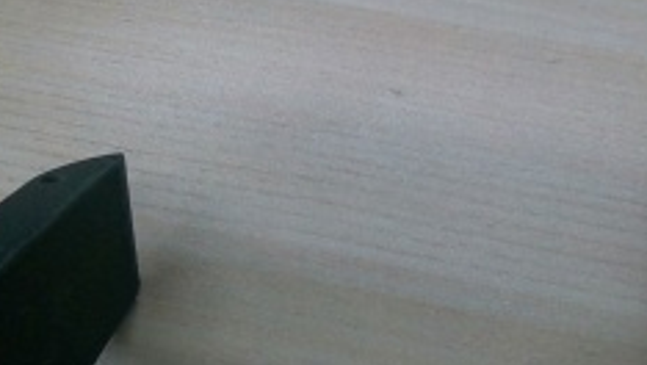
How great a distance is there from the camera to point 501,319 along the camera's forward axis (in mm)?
65

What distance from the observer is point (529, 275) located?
67 millimetres

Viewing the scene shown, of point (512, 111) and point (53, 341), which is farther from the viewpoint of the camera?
point (512, 111)

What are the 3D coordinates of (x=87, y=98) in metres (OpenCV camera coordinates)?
(-0.031, -0.011, 0.080)

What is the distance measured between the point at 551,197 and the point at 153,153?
0.161ft

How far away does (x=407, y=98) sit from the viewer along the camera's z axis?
77 millimetres

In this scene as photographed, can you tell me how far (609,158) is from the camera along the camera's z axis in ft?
0.237

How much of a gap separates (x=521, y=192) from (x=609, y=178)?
0.44 inches

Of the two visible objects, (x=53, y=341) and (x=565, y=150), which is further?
(x=565, y=150)

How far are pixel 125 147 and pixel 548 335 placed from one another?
0.179 ft

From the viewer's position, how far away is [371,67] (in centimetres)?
8.0

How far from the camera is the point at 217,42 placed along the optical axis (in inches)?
3.26

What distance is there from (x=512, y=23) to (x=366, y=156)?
0.029m

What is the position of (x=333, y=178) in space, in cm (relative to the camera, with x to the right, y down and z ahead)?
(0.1, -0.1, 7.3)

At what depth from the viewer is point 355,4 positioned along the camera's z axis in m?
0.084

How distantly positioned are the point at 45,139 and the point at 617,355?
7.2 cm

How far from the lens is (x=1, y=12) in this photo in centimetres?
8.7

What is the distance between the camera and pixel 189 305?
2.70 inches

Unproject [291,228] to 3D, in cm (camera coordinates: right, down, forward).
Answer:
(-0.4, 0.5, 7.1)
